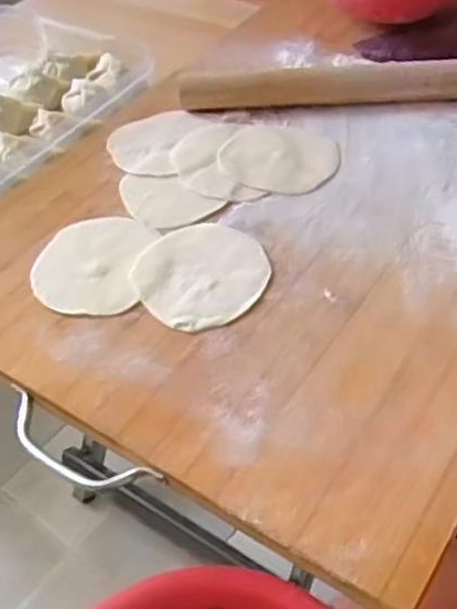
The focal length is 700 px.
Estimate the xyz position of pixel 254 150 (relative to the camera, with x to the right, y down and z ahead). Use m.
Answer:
(0.019, -0.107, 0.488)

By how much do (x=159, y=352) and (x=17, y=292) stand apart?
105 millimetres

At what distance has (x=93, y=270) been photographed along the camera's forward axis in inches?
16.84

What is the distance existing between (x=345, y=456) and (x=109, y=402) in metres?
0.122

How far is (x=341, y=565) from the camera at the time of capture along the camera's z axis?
11.39 inches

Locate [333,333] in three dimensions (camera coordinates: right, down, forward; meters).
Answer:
(0.057, 0.016, 0.378)

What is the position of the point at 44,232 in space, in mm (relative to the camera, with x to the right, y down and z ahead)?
(-119, -47, 463)

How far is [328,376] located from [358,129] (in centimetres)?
22.1

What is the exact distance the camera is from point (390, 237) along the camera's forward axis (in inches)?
16.71

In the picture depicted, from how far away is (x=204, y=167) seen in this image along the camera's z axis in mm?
484

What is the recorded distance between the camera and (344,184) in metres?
0.462

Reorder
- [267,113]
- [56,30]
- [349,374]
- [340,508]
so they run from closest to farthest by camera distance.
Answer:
[340,508] → [349,374] → [267,113] → [56,30]

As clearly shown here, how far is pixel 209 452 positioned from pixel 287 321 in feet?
0.295

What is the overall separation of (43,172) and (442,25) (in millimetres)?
346

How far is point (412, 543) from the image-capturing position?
11.53 inches

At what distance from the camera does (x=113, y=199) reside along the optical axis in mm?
478

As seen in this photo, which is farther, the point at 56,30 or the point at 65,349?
the point at 56,30

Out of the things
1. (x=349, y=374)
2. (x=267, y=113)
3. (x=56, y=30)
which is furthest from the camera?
(x=56, y=30)

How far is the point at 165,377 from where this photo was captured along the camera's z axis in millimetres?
366

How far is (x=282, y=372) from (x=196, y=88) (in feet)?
0.840

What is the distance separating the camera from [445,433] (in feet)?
1.073

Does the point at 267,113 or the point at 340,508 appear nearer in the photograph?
the point at 340,508
